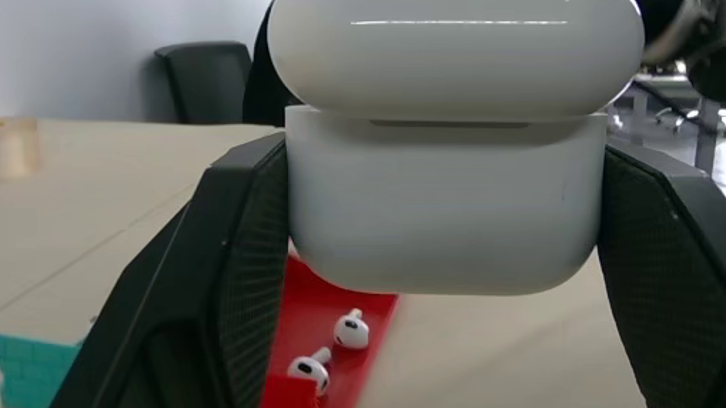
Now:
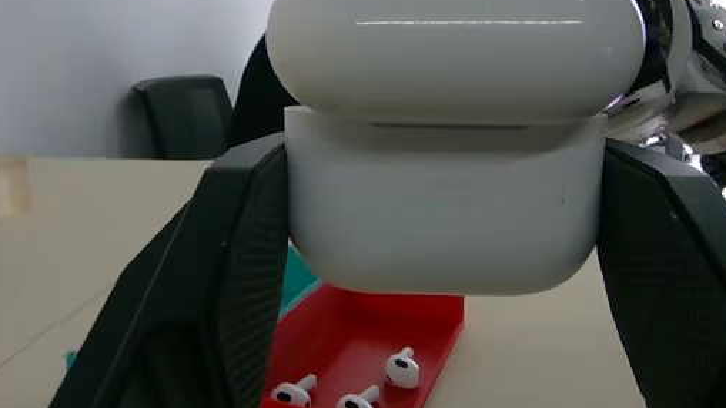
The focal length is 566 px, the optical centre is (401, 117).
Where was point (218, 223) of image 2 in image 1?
on the gripper
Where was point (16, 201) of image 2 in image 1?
[28, 161]
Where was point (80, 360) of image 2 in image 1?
on the gripper
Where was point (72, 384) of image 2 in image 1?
on the gripper
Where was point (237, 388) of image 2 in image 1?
on the gripper
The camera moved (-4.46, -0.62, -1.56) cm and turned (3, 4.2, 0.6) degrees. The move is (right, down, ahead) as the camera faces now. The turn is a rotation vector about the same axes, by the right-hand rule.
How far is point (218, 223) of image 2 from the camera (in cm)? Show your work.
In image 1: it moves with the camera, so can't triangulate
Estimated depth: about 6.7 cm
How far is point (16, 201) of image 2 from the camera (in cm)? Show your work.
In image 1: (28, 161)
Lens distortion: small
Corrected for the turn = (28, 161) rotated by (-3, -4.2, -0.6) degrees = (-36, 199)
Parallax in x = -36 - 16 = -52 px
Pixels from centre = -36 - 401 = -437 px
Depth = (focal length * move right - pixels from centre * move ahead) / parallax = (566 * (-4.46) - (-437) * (-1.56)) / (-52) = (-2524.36 - 681.72) / (-52) = -3206.08 / (-52) = 61.7 cm
